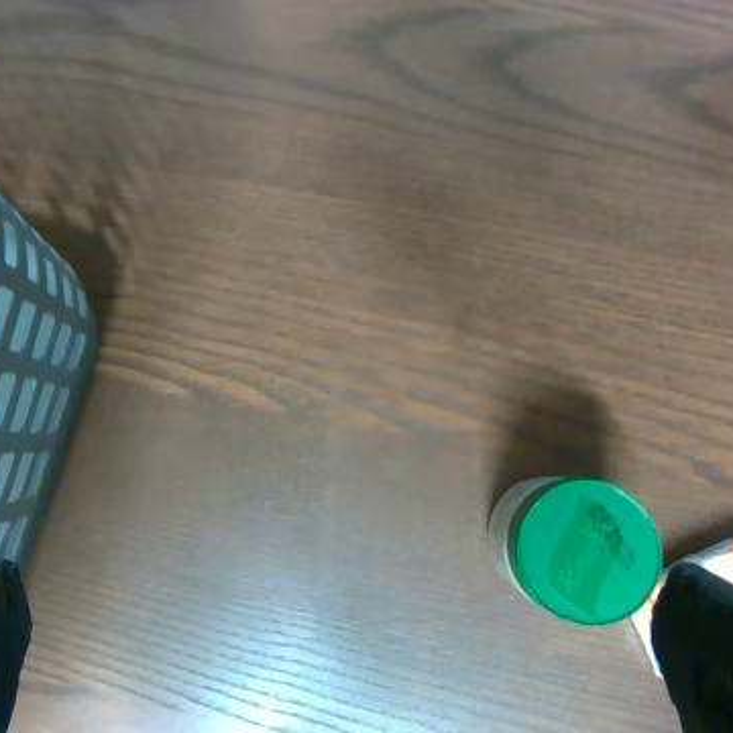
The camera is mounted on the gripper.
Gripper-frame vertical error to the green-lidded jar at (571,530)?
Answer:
down 12.8 cm
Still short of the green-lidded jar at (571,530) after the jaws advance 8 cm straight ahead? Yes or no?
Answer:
yes
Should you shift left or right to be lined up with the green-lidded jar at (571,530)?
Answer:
right
